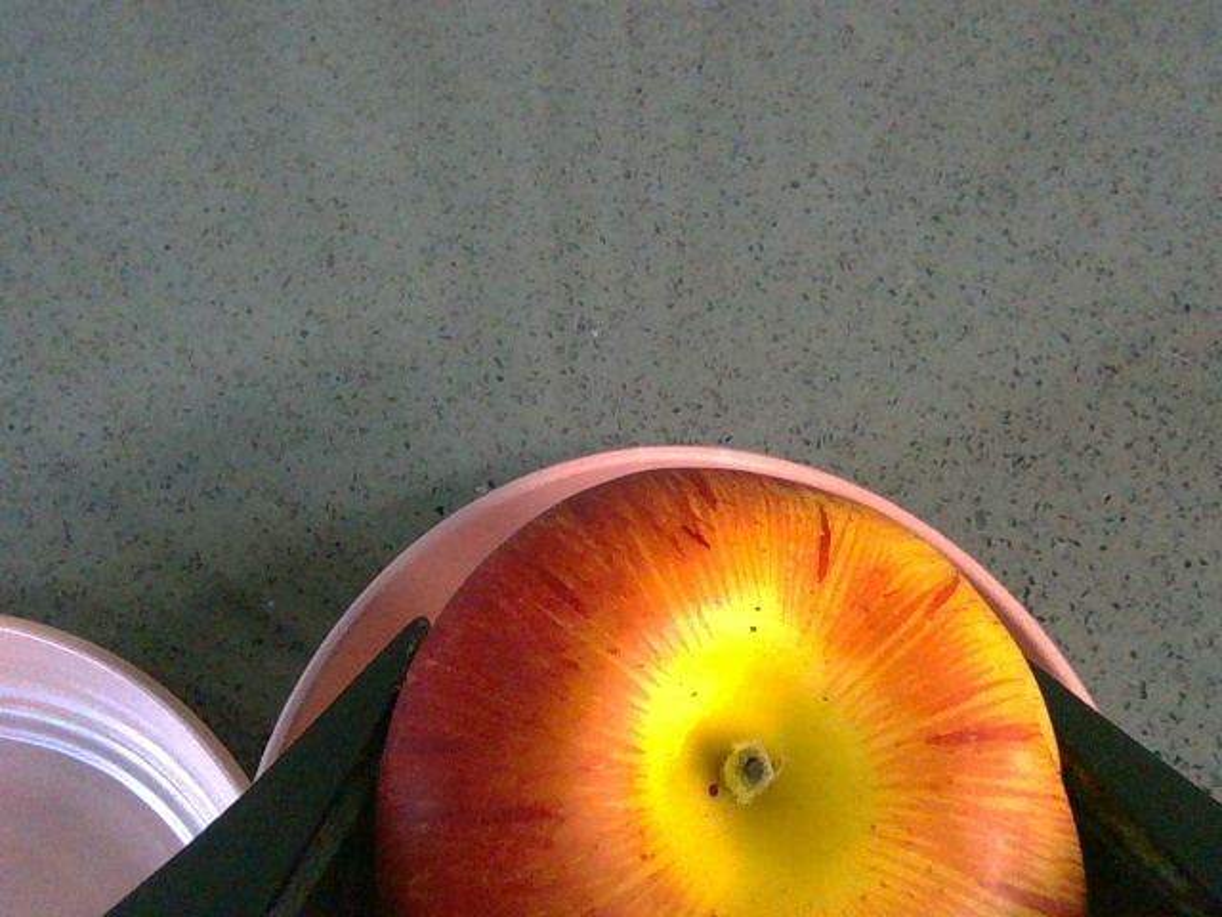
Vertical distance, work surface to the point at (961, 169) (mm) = 0
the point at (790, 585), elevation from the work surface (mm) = 110
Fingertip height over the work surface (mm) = 79
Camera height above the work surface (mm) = 179
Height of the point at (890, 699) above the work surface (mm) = 109
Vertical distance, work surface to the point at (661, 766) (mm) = 108
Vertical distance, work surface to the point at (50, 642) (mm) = 33
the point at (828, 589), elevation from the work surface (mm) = 110
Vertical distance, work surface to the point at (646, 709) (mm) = 109
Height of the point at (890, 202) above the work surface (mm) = 0
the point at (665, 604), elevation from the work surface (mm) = 110
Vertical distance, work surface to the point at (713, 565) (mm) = 111
